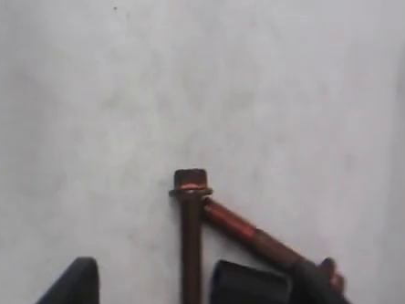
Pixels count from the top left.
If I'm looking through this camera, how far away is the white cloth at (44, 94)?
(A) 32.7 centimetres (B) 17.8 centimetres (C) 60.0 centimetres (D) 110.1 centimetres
(B)
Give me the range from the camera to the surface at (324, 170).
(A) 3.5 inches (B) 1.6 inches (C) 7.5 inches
(C)
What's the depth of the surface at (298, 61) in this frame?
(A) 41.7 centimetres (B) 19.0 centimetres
(B)
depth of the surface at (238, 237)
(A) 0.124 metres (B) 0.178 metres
(B)
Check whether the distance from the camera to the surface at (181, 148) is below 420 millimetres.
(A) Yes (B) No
(A)
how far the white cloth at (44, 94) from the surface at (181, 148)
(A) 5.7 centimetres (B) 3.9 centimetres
(A)
